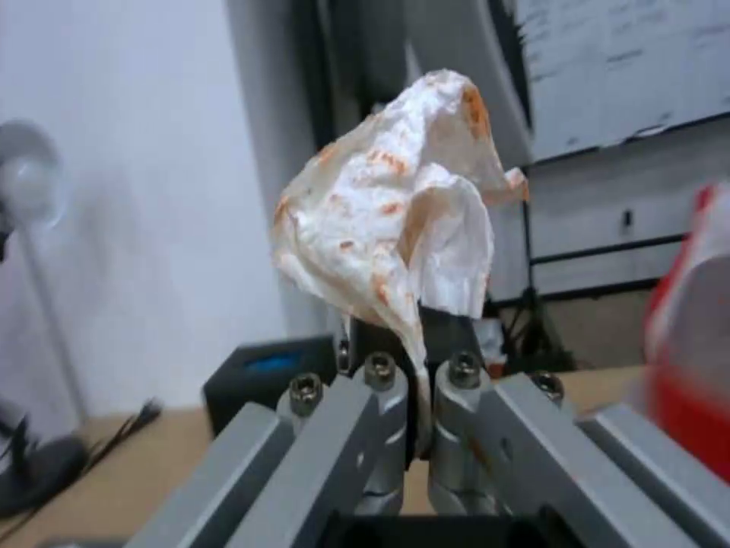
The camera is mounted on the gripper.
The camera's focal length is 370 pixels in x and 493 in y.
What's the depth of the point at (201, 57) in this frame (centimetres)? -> Depth: 60.0 cm.
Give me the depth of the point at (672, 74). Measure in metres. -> Its depth is about 2.124 m.
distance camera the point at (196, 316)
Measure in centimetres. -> The depth is 71.8 cm.
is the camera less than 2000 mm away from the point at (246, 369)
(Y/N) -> Y.
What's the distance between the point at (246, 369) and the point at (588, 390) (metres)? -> About 0.543 m apart.
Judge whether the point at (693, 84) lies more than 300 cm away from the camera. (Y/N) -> N.
